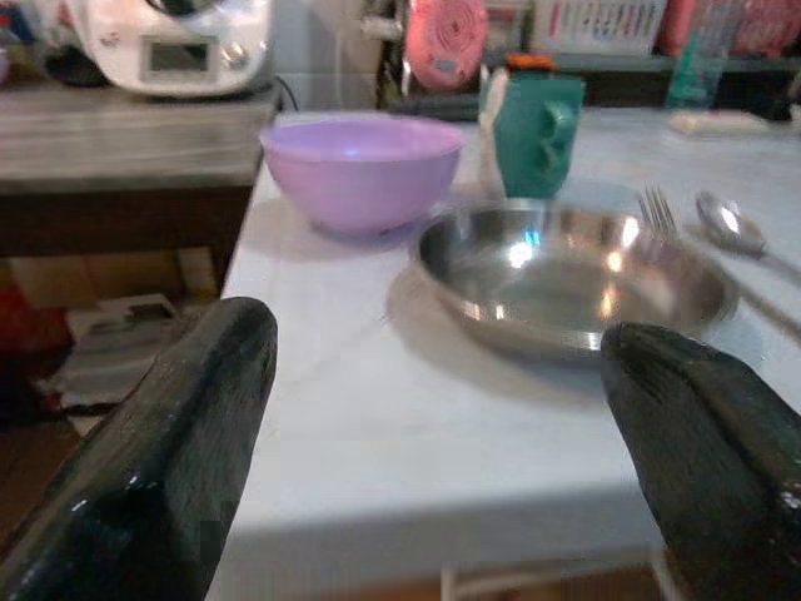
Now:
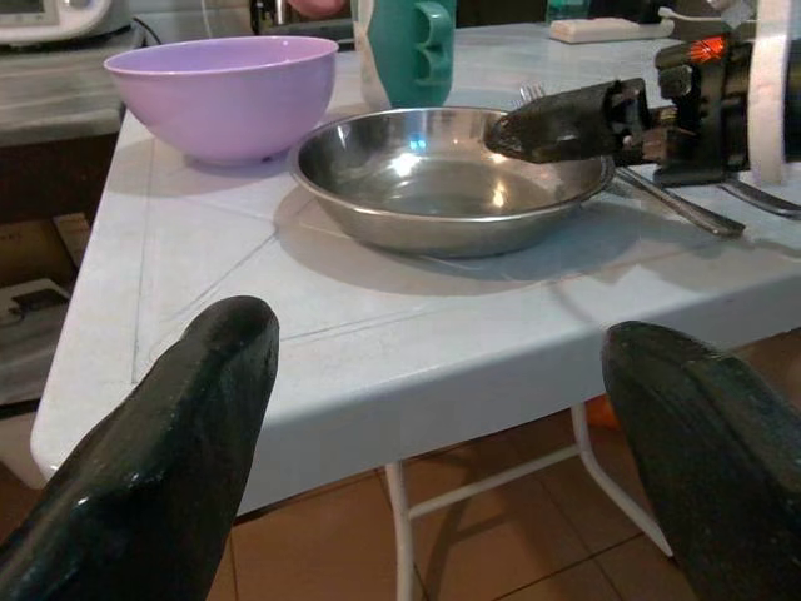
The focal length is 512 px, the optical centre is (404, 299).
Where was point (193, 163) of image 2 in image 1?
[318, 227]
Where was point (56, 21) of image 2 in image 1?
[215, 79]
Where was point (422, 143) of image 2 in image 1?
[537, 240]
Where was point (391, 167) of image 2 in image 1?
[504, 260]
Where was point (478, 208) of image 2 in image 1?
[588, 318]
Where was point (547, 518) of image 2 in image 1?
out of view
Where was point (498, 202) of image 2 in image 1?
[610, 314]
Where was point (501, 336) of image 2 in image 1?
[602, 465]
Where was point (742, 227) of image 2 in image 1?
out of view
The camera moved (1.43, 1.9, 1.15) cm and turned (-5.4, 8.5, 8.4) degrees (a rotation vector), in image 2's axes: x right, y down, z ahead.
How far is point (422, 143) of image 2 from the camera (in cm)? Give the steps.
In image 1: (537, 240)
Lens distortion: small
Without the rotation = (537, 240) rotated by (5.4, -8.5, -8.4) degrees = (447, 179)
Disparity in y = 179 - 143 = 36 px
Pixels from centre = 179 - 299 = -120 px
Depth = (focal length × move down - pixels from centre × move ahead) / disparity = (512 × 1.9 - (-120) × 1.15) / 36 = (972.8 - (-138)) / 36 = 1110.8 / 36 = 30.9 cm
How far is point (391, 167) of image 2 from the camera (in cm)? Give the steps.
In image 1: (504, 260)
Lens distortion: small
Without the rotation = (504, 260) rotated by (5.4, -8.5, -8.4) degrees = (418, 203)
Disparity in y = 203 - 167 = 36 px
Pixels from centre = 203 - 299 = -96 px
Depth = (focal length × move down - pixels from centre × move ahead) / disparity = (512 × 1.9 - (-96) × 1.15) / 36 = (972.8 - (-110.4)) / 36 = 1083.2 / 36 = 30.1 cm
